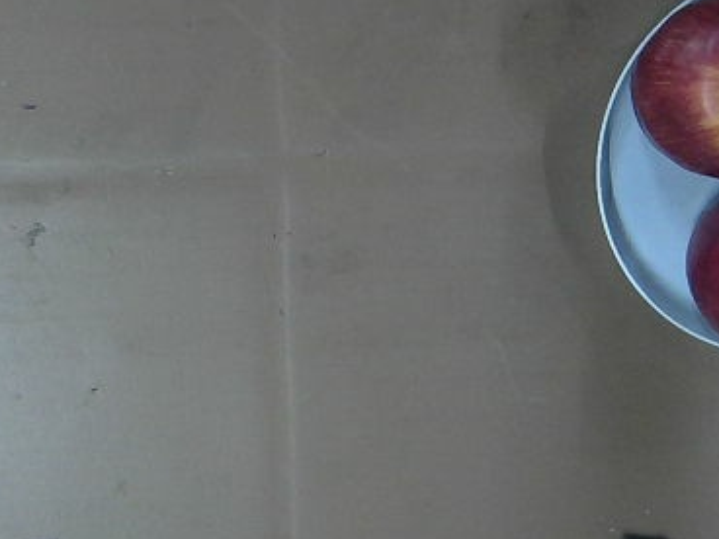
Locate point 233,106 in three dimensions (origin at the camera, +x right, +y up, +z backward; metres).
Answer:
(-0.060, 0.078, -0.426)

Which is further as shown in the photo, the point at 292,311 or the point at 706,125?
the point at 292,311

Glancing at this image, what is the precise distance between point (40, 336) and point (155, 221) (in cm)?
8.1

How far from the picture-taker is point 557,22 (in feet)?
1.436

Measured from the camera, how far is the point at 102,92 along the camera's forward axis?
16.45 inches

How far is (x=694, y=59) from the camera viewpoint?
0.383 metres

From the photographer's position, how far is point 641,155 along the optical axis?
444 millimetres

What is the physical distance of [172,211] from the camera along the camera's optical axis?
1.414ft

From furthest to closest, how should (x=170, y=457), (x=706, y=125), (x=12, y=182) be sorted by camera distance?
(x=170, y=457), (x=12, y=182), (x=706, y=125)

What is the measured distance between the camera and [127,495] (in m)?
0.452

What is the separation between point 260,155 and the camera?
43.2 cm

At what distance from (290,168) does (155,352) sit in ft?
0.368

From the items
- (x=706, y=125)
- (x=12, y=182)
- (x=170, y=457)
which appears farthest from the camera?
(x=170, y=457)

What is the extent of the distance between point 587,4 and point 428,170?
10.7 centimetres

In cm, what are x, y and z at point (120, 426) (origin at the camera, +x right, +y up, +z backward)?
(-11.9, -7.9, -44.6)

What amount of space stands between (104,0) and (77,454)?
0.222 meters

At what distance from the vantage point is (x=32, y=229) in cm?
42.4

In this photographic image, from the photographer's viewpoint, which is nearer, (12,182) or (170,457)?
(12,182)

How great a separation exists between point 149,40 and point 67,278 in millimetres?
121

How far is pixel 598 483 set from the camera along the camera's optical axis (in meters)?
0.479

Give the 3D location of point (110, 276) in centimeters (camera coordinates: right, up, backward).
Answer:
(-12.1, -0.3, -43.3)

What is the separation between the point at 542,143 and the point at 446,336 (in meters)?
0.105

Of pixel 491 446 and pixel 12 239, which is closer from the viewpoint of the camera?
pixel 12 239
